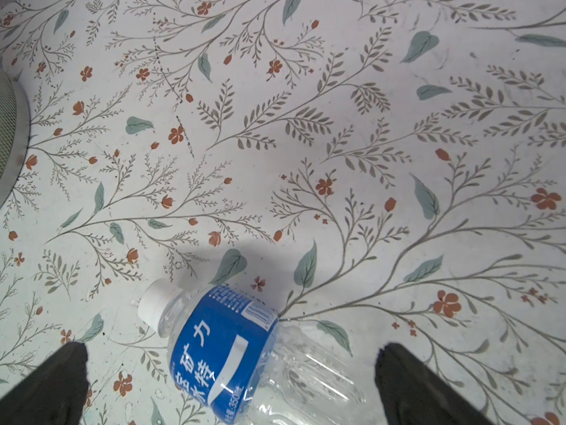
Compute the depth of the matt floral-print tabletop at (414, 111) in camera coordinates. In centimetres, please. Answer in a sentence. Relative to the camera, the matt floral-print tabletop at (414, 111) sits at a depth of 25.3 centimetres.
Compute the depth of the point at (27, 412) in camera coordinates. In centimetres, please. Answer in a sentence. Relative to the camera, the point at (27, 412) sits at a depth of 6.3 centimetres.
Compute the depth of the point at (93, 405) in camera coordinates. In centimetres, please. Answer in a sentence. Relative to the camera, the point at (93, 405) sits at a depth of 23.8 centimetres.
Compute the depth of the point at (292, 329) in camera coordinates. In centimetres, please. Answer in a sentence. Relative to the camera, the point at (292, 329) sits at a depth of 23.3 centimetres.
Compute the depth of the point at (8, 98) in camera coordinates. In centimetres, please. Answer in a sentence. Relative to the camera, the point at (8, 98) sits at a depth of 27.8 centimetres.
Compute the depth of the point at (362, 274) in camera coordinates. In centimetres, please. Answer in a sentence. Relative to the camera, the point at (362, 274) sits at a depth of 23.5 centimetres.
